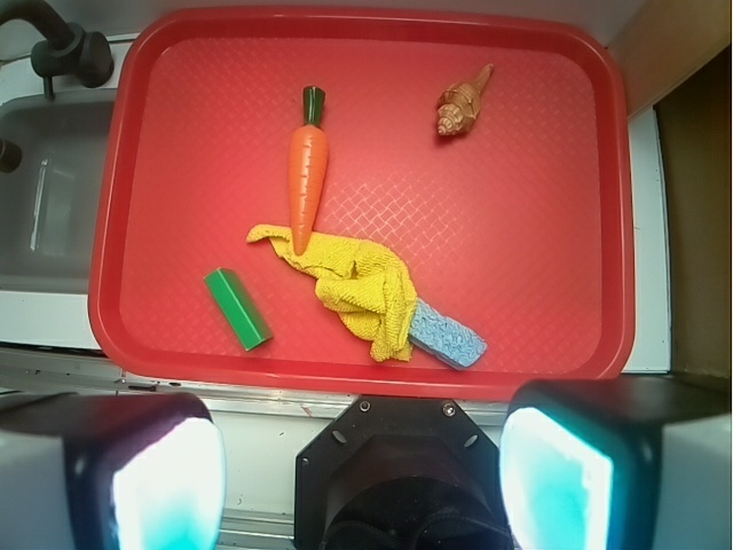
Say how far the crumpled yellow cloth at x=354, y=285 is from the surface at x=460, y=76. Answer in cm. A rough figure will do.
Answer:
20 centimeters.
Of the crumpled yellow cloth at x=354, y=285 and the surface at x=657, y=224, which has the smaller depth?
Answer:
The crumpled yellow cloth at x=354, y=285.
Please give distance of the blue sponge at x=447, y=335 from the surface at x=687, y=296. Answer in cm. A rough figure will do.
Answer:
20 centimeters.
How far off is the surface at x=325, y=338 from whoever took this picture in cm? A rough figure will do.
Answer:
28 centimeters.
Estimate the distance that separates the surface at x=351, y=195 and the surface at x=657, y=224. Answer in cm. A rough figure will do.
Answer:
25 centimeters.
